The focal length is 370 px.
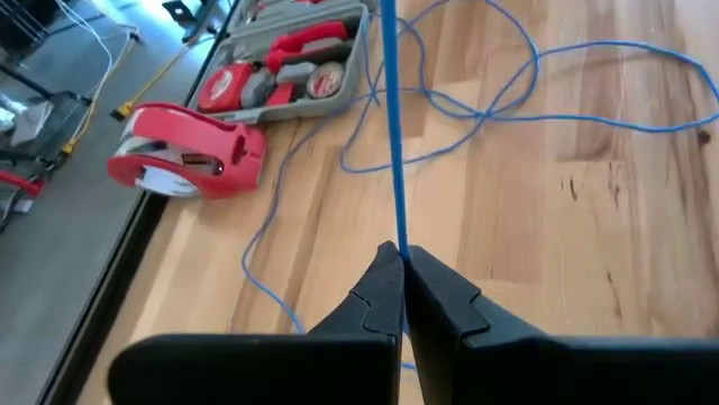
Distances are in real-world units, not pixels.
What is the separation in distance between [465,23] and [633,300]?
21.3cm

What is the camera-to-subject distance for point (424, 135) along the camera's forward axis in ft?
0.814

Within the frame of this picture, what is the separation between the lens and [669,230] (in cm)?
17.2

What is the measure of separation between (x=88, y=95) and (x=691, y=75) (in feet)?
9.595

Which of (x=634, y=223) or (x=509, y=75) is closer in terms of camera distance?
(x=634, y=223)

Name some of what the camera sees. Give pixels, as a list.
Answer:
- cord (400, 214)

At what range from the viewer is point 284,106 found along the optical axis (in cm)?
29.0

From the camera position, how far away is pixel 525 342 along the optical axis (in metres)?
0.038

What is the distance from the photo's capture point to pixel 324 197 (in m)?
0.259

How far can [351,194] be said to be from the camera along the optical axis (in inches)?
9.91

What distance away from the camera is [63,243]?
5.928 feet

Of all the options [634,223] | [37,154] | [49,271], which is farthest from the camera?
[37,154]

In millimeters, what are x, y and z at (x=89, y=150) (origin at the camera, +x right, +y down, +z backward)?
(-1563, -318, -2054)

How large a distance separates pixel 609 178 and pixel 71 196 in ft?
8.041

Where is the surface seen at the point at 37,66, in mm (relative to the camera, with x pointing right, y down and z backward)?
(-2485, -1061, -2749)

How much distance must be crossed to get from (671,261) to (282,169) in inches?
9.66

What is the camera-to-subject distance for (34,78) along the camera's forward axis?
2694 mm

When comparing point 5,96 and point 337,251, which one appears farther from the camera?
point 5,96
